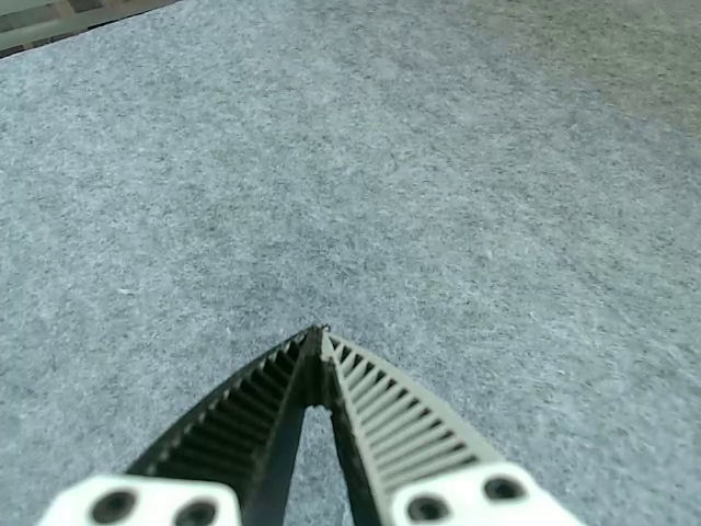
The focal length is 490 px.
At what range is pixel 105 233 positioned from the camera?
24.0 cm

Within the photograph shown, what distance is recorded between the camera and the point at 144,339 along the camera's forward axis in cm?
20.8

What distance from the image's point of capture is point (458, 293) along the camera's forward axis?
0.23m

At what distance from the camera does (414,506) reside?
0.07 m

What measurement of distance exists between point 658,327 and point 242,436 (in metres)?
0.20

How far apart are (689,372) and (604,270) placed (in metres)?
0.06

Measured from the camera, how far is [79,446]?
0.602 feet

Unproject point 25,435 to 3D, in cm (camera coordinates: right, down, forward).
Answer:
(-12.2, 6.4, 18.5)

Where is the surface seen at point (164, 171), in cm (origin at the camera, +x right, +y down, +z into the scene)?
(-9.9, -4.9, 26.4)

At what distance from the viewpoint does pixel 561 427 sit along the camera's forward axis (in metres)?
0.19

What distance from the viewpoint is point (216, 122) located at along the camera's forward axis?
0.946ft

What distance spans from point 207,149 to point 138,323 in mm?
109

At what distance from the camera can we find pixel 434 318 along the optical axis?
21.7 cm

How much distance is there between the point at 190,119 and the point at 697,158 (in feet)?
0.95

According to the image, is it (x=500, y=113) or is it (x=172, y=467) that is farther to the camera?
(x=500, y=113)

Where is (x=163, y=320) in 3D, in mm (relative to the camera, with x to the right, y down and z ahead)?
(-81, 24, 214)

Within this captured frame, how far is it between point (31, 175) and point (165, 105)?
0.08m

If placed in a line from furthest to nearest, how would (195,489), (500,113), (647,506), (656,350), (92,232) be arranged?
1. (500,113)
2. (92,232)
3. (656,350)
4. (647,506)
5. (195,489)

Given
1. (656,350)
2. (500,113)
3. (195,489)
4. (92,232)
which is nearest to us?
(195,489)

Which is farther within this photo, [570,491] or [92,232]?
[92,232]

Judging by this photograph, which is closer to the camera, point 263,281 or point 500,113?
point 263,281

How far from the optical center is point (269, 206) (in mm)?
252

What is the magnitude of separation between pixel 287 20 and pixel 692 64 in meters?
0.28
